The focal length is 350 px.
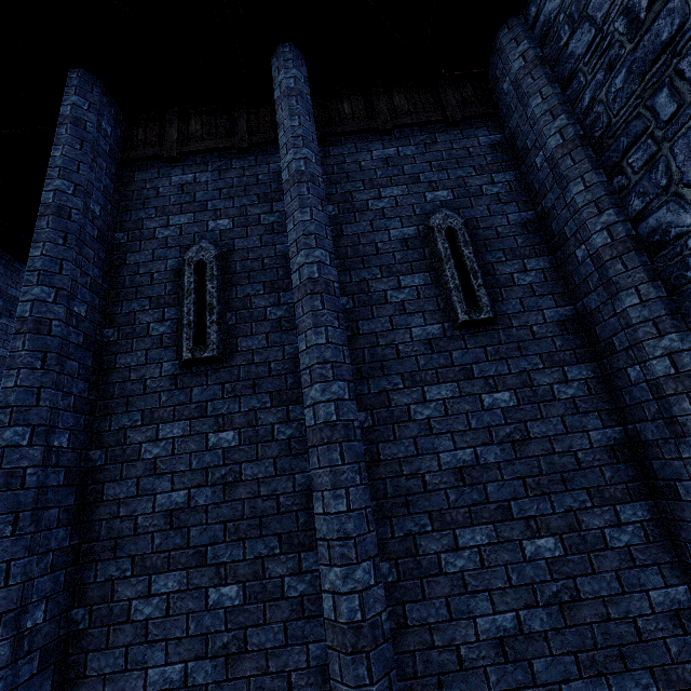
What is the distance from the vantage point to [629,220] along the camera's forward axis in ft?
12.3

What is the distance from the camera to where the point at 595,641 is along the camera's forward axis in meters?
3.17

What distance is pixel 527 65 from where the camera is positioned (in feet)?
15.7

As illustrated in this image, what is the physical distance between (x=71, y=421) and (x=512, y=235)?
19.0ft

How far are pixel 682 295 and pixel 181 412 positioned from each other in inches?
211

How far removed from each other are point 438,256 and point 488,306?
0.92m

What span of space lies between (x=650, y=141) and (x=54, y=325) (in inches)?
252

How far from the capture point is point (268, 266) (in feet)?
15.3

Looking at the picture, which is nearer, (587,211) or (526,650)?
(526,650)

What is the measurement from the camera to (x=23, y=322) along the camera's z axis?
140 inches

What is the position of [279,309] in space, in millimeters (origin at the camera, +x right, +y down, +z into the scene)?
(-854, -465, 4445)

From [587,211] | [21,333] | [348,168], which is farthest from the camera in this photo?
[348,168]

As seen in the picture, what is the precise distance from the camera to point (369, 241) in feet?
15.6

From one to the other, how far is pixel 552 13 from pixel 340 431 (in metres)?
5.97

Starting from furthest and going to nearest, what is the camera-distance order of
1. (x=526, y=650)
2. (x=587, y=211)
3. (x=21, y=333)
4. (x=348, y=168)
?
(x=348, y=168) → (x=587, y=211) → (x=21, y=333) → (x=526, y=650)

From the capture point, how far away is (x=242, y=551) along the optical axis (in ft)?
11.5

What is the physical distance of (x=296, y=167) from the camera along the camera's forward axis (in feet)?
13.7

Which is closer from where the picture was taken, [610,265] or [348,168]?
[610,265]

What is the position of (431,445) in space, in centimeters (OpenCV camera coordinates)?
(95, 110, 381)

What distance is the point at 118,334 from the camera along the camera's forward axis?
14.4 ft

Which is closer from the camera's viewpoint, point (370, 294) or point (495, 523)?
point (495, 523)

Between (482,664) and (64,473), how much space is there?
4.42 meters

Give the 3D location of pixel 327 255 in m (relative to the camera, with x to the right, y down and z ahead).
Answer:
(-0.20, -1.00, 3.84)
